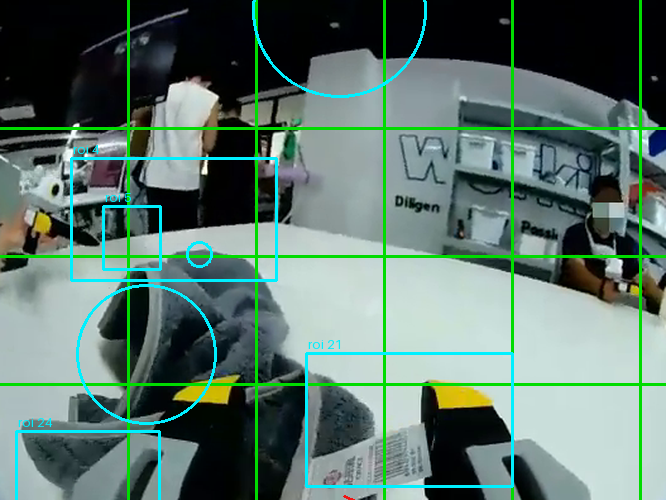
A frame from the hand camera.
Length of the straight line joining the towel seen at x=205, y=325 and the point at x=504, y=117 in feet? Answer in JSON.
{"estimate_ft": 8.0}
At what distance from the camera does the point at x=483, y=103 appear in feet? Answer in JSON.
{"estimate_ft": 5.2}
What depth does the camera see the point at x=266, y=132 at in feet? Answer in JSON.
{"estimate_ft": 12.9}
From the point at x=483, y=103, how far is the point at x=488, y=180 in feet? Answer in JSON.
{"estimate_ft": 2.6}
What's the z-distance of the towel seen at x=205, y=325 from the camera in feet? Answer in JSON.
{"estimate_ft": 0.5}
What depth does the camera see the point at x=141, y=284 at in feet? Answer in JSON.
{"estimate_ft": 0.5}
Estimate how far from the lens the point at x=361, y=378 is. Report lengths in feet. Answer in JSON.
{"estimate_ft": 0.8}
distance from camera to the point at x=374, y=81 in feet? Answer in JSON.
{"estimate_ft": 8.1}
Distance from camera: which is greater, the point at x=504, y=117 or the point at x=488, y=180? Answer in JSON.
{"estimate": "point at x=488, y=180"}
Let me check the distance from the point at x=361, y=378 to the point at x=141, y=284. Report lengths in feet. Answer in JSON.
{"estimate_ft": 0.7}
